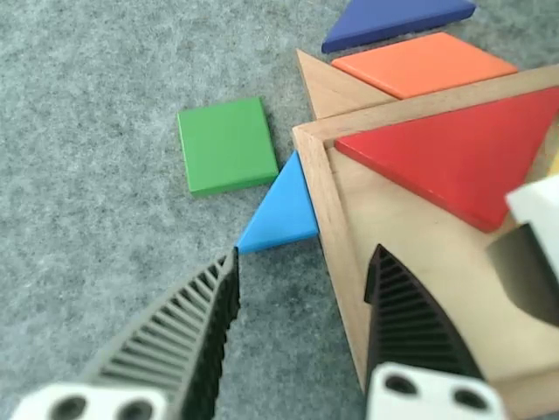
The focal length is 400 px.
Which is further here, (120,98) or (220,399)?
(120,98)

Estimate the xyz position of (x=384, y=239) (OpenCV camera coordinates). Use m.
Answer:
(0.039, 0.012, 0.137)

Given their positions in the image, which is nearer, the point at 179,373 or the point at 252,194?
the point at 179,373

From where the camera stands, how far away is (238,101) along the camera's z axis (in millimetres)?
146

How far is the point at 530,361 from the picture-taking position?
0.129 meters

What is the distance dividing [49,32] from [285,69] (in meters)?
0.096

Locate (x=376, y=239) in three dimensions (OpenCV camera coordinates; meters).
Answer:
(0.037, 0.012, 0.137)

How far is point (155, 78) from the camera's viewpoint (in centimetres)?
15.4

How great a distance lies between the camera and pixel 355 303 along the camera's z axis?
12.7 centimetres

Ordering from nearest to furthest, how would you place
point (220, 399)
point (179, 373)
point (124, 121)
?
1. point (179, 373)
2. point (220, 399)
3. point (124, 121)

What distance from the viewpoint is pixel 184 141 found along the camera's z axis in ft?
0.461

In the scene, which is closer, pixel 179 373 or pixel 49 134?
pixel 179 373

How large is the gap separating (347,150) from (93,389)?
0.106 m

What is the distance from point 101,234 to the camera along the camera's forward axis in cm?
13.8

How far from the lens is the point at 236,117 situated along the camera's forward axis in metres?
0.143

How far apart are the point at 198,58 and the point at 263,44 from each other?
2.6 cm

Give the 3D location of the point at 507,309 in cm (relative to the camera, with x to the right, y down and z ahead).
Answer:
(7.9, 3.5, 13.2)

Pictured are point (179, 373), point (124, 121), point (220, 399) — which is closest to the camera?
point (179, 373)

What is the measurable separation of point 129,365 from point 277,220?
0.216 feet

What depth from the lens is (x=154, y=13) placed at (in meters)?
0.162

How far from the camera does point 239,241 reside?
130 millimetres

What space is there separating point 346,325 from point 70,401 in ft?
0.268

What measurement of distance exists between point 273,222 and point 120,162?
61mm
